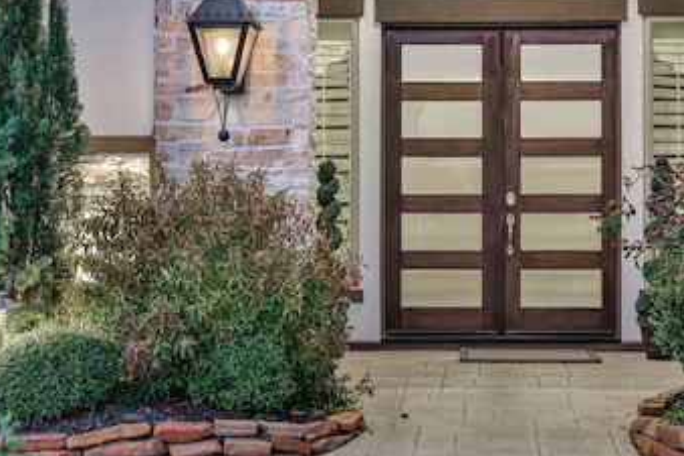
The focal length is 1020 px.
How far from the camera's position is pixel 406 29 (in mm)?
8360

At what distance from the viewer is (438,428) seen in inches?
209

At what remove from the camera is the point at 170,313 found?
16.0ft

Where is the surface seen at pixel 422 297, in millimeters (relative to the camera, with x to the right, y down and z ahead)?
(668, 575, 8433)

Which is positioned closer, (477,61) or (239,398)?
(239,398)

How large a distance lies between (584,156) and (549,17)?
116 centimetres

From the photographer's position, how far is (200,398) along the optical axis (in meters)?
4.93

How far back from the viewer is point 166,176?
578 centimetres

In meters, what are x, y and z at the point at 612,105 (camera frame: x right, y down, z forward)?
(2.19, -0.99, 8.14)

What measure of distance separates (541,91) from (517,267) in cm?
145

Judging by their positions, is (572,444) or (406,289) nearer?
(572,444)

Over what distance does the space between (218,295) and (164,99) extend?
167 cm

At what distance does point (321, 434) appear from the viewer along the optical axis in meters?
4.90

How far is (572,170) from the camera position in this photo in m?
8.24

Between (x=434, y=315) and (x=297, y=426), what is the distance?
373cm

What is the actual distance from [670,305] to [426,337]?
3449mm

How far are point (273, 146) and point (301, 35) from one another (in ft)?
2.17

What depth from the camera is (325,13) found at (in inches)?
324

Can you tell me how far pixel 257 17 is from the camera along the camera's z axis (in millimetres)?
6016

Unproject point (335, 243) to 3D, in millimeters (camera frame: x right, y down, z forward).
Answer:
(-30, 84, 5741)
